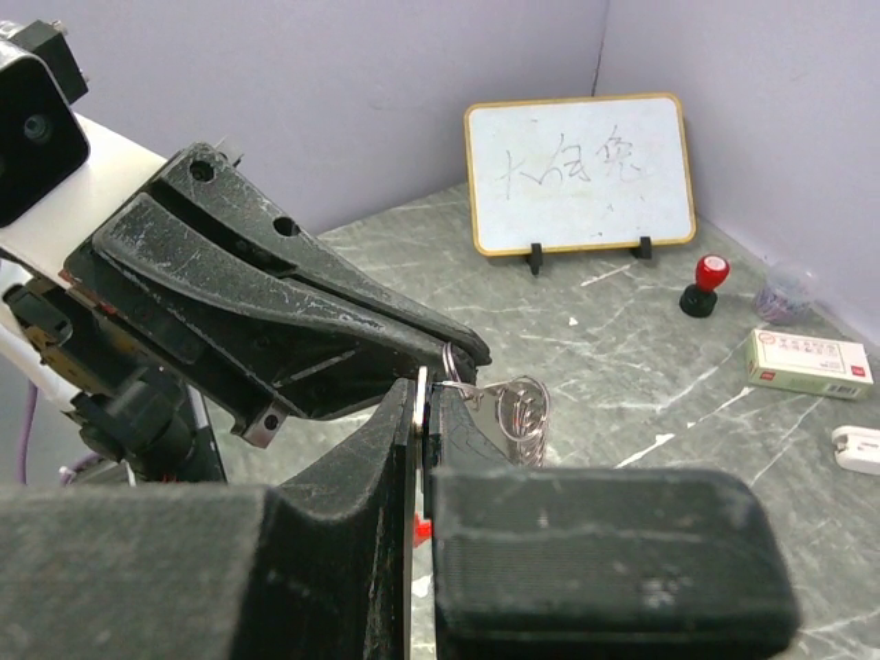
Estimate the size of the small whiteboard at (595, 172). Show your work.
Physical span ≈ 29.9 cm
Edges: (469, 181), (688, 167)
Apparent span = √((688 − 469)² + (181 − 167)²) = 219 px
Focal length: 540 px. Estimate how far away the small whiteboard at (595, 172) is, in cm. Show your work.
Distance from the camera = focal length × physical span / apparent span = 540 × 29.9 / 219 = 73.7 cm
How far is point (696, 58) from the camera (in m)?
0.71
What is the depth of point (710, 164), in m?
0.76
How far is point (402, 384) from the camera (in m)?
0.14
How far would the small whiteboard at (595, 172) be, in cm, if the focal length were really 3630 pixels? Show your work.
Distance from the camera = focal length × physical span / apparent span = 3630 × 29.9 / 219 = 495.6 cm
